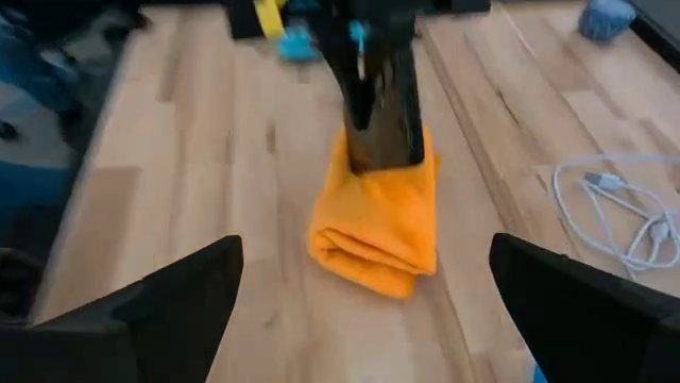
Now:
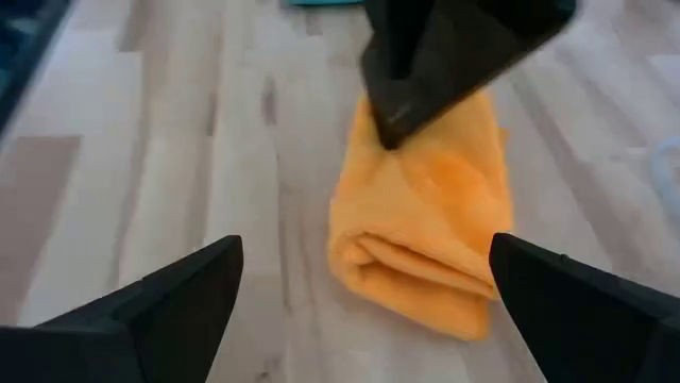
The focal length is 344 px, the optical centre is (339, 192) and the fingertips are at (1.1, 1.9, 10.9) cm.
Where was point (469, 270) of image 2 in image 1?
[400, 252]
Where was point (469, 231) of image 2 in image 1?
[404, 226]
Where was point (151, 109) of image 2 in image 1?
[185, 145]
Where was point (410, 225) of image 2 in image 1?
[361, 224]
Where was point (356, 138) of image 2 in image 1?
[333, 165]
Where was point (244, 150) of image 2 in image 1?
[254, 173]
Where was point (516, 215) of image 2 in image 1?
[438, 218]
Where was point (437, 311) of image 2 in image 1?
[378, 280]
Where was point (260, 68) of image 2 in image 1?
[264, 111]
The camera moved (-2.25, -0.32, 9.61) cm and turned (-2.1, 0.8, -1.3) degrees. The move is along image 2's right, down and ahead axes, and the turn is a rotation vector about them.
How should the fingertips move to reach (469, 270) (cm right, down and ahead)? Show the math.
Same point in image 1: (400, 252)
Lens distortion: small
Without the rotation = (400, 252) rotated by (2.1, -0.8, 1.3) degrees = (393, 240)
Shift in x = 393 - 469 = -76 px
Pixels from centre = 393 - 339 = 54 px
Depth = (focal length * move right - pixels from centre * move ahead) / shift = (344 * (-2.25) - 54 * 9.61) / (-76) = (-774 - 518.94) / (-76) = -1292.94 / (-76) = 17.0 cm
Right of the camera = (x - centre x) * depth / focal length = (469 - 339) * 17.0 / 344 = 6.4 cm
Down from the camera = (y - centre y) * depth / focal length = (270 - 192) * 17.0 / 344 = 3.9 cm
From the fingertips = (right, down, depth) - fingertips = (6.4, 3.9, 17.0) - (1.1, 1.9, 10.9) = (5.3, 2.0, 6.1) cm
Between the fingers? no
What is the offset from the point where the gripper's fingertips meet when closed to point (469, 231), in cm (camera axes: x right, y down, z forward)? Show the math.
Same point in image 1: (404, 226)
Lens distortion: small
Without the rotation = (404, 226) rotated by (2.1, -0.8, 1.3) degrees = (398, 215)
Shift in x = 398 - 469 = -71 px
Pixels from centre = 398 - 339 = 59 px
Depth = (focal length * move right - pixels from centre * move ahead) / shift = (344 * (-2.25) - 59 * 9.61) / (-71) = (-774 - 566.99) / (-71) = -1340.99 / (-71) = 18.9 cm
Right of the camera = (x - centre x) * depth / focal length = (469 - 339) * 18.9 / 344 = 7.1 cm
Down from the camera = (y - centre y) * depth / focal length = (231 - 192) * 18.9 / 344 = 2.1 cm
From the fingertips = (right, down, depth) - fingertips = (7.1, 2.1, 18.9) - (1.1, 1.9, 10.9) = (6.0, 0.2, 8.0) cm
Between the fingers? no
